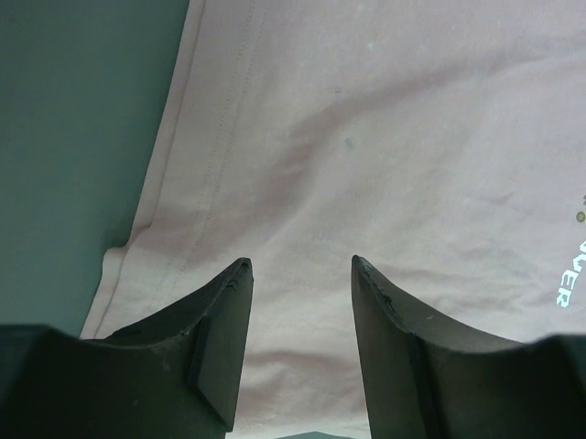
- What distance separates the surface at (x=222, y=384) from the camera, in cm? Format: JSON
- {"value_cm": 9.6}
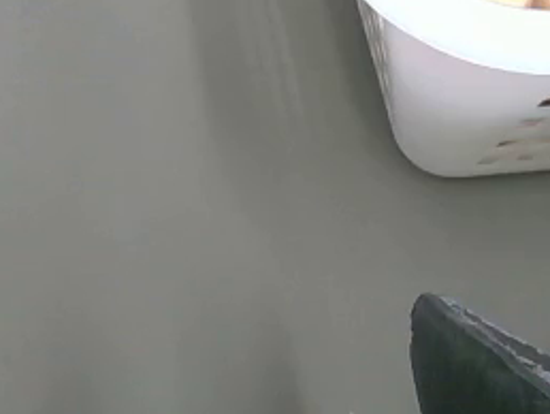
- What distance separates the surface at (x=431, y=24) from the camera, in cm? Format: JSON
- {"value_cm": 15.6}
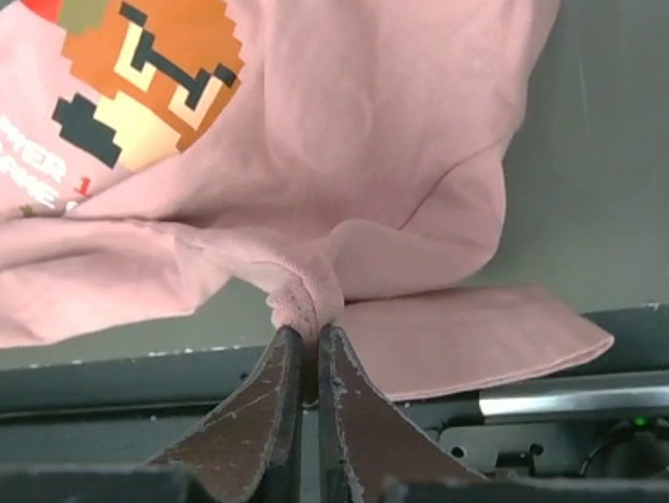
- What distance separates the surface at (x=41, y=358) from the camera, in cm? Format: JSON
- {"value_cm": 43.6}
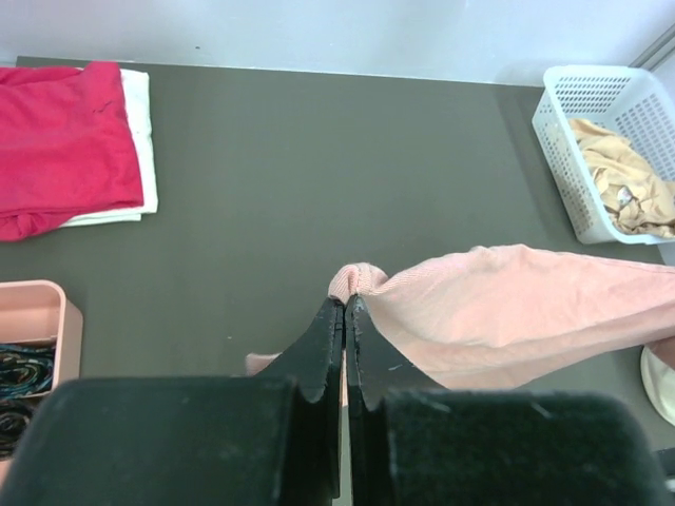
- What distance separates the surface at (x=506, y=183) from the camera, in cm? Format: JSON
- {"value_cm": 75.3}
